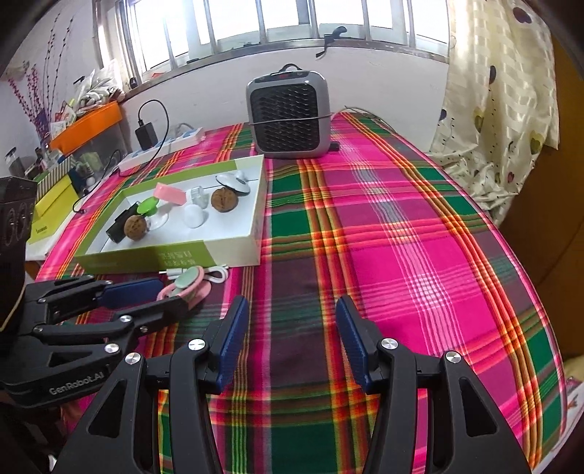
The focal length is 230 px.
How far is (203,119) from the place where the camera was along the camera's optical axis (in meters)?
0.56

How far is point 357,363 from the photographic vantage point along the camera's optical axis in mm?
75

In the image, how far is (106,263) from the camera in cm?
18.2

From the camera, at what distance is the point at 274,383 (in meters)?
0.12

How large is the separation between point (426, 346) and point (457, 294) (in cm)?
5.5

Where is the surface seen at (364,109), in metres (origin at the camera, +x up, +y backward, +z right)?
(0.382, -0.525, 0.210)

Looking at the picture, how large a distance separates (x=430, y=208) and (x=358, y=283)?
0.441 feet

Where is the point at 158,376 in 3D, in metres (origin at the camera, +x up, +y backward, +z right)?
(-0.047, -0.060, -0.047)

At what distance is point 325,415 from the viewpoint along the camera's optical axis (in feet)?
0.33

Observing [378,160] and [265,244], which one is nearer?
[265,244]

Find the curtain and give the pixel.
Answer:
[503, 109]

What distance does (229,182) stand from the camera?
0.24m

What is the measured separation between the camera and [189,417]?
43 mm

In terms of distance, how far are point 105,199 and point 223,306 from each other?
0.42 metres

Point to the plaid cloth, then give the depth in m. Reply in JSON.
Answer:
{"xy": [401, 237], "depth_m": 0.190}

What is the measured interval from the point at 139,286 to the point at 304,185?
0.21 m

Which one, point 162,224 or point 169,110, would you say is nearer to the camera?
point 162,224

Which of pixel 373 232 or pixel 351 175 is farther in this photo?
pixel 351 175

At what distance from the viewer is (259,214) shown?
0.667 feet
